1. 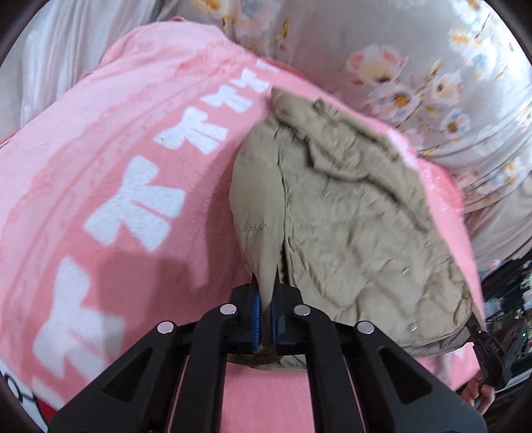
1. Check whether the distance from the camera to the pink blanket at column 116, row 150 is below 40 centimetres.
yes
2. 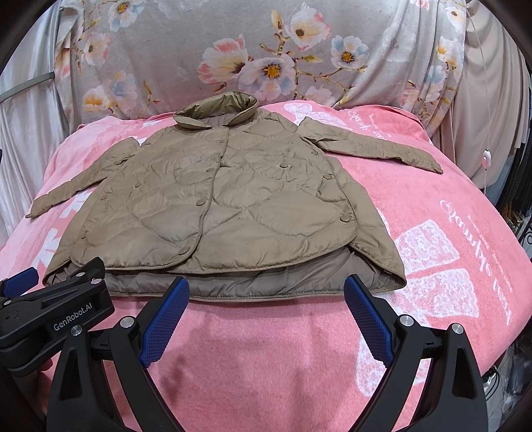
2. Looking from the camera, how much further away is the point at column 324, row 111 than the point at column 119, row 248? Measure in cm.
51 centimetres, approximately.
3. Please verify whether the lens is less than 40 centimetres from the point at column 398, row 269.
yes
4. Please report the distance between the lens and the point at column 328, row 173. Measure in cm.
Maybe 33 centimetres.
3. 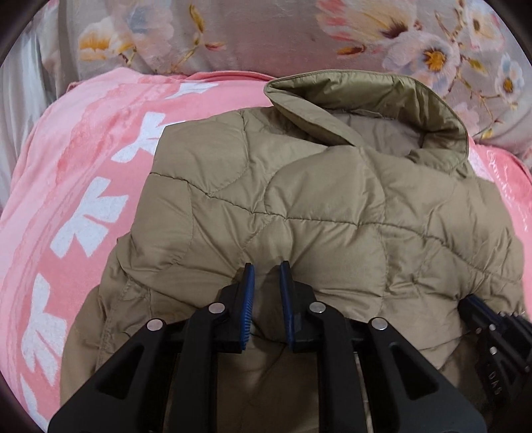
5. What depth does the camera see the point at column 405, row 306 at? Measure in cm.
It's 9 centimetres away.
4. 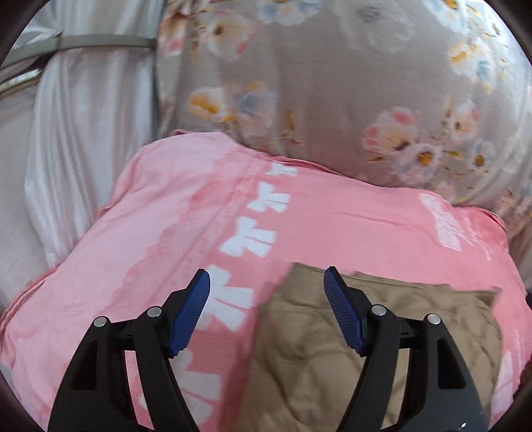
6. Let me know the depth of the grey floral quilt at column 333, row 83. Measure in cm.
44 centimetres.
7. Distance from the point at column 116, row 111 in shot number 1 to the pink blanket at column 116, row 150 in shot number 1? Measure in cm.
Estimated: 12 centimetres.
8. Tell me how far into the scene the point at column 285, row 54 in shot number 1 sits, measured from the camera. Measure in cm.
About 53 centimetres.
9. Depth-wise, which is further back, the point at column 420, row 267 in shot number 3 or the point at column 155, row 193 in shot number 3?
the point at column 155, row 193 in shot number 3
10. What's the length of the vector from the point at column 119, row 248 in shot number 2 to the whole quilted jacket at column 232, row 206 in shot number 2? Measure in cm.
About 15 centimetres apart.
